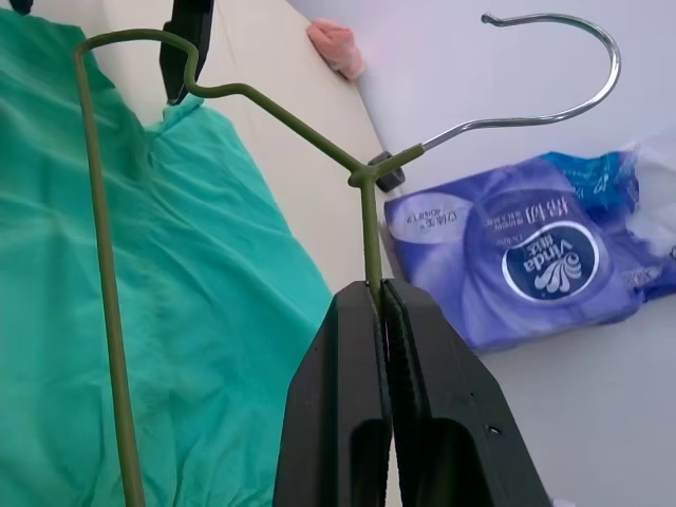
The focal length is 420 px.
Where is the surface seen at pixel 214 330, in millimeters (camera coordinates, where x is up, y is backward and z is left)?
(-51, -274, 77)

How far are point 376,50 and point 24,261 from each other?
29.62 inches

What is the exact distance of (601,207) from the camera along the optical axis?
20.12 inches

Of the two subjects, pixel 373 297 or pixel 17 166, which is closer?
pixel 373 297

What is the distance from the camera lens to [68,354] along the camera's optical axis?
20.1 cm

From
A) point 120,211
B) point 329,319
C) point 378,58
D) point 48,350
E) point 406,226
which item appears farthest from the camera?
point 378,58

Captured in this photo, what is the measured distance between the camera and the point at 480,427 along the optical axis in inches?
2.36

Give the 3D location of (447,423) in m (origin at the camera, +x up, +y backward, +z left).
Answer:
(-0.025, -0.061, -0.017)

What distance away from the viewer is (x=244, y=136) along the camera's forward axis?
430 millimetres

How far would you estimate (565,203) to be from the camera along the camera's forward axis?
50.5 centimetres

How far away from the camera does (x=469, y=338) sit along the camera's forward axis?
0.476 metres

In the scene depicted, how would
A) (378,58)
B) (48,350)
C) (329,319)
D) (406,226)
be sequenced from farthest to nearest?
(378,58) → (406,226) → (48,350) → (329,319)

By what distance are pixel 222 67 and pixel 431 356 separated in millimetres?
468

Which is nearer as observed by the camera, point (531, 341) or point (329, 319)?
point (329, 319)

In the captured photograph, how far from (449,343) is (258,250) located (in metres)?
0.281

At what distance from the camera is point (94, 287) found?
227mm

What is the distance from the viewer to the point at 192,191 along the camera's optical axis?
1.054 feet

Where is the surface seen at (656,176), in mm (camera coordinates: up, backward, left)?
(94, -502, -396)

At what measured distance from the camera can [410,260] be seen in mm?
530

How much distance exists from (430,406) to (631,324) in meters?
0.576

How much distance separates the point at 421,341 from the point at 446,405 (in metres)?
0.013

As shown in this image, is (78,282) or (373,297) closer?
(373,297)

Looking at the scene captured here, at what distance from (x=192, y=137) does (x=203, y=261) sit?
11.9 cm
